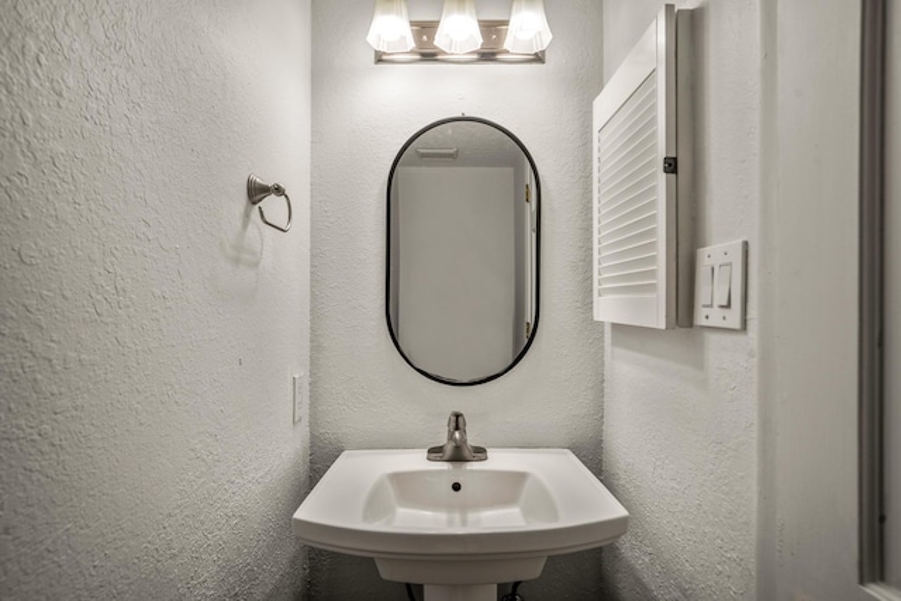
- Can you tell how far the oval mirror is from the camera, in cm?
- The camera is 160 centimetres from the oval mirror.
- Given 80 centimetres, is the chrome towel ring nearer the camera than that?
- no
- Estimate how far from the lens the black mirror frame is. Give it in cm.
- The camera is 160 centimetres from the black mirror frame.
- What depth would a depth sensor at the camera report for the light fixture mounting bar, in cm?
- Around 160 centimetres.
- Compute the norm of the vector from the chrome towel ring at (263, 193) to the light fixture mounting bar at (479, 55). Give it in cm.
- I get 74 centimetres.
